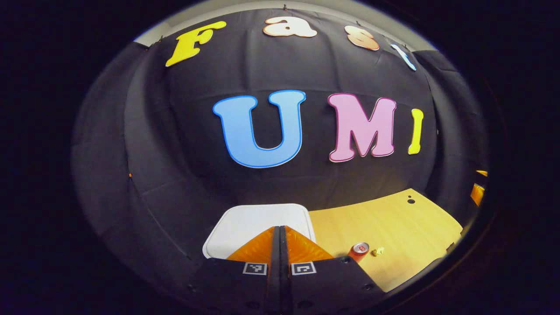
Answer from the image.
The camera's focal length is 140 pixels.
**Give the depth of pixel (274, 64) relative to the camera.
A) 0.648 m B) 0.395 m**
B)

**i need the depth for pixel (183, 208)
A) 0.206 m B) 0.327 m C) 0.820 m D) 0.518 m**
D)

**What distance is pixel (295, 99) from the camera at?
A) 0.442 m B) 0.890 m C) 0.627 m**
A)

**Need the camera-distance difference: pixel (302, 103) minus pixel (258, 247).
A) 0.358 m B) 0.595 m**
A)

